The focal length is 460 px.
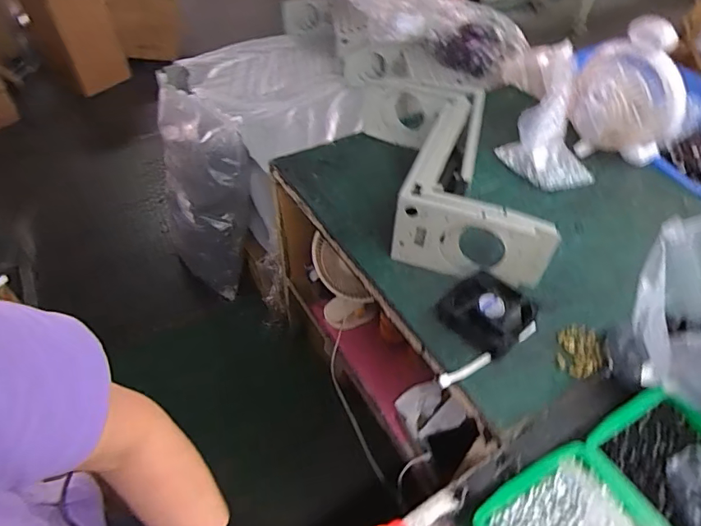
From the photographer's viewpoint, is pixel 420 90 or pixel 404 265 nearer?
pixel 404 265

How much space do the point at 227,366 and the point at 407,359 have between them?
30.31 inches

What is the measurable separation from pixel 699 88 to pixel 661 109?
1.893 ft

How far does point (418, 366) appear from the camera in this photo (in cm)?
120.3

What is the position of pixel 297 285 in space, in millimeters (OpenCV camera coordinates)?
(-157, 67, 1373)

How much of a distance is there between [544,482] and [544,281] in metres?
0.416

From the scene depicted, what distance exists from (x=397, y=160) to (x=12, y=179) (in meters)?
1.891

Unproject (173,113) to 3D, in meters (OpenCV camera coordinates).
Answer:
(-0.610, -0.515, 1.589)

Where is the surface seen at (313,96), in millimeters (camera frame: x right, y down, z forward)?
(-142, -640, 1768)

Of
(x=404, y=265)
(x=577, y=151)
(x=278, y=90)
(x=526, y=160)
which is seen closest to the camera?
(x=404, y=265)

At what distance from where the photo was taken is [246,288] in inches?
73.56

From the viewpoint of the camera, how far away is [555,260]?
90.2 centimetres

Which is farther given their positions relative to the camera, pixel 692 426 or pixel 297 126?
pixel 297 126

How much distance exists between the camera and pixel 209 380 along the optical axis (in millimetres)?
1657

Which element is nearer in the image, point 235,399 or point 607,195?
point 607,195

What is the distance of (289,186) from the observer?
40.44 inches

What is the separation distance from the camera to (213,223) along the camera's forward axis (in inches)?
65.94

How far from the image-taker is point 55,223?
2.119 m

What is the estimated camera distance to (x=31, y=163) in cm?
212.5

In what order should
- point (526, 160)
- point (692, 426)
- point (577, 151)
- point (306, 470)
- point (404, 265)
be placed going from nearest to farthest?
1. point (692, 426)
2. point (404, 265)
3. point (526, 160)
4. point (577, 151)
5. point (306, 470)

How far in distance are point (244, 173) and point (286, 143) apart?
0.646 feet

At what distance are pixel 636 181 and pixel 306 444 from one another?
120.5cm

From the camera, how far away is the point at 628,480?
1.848 feet
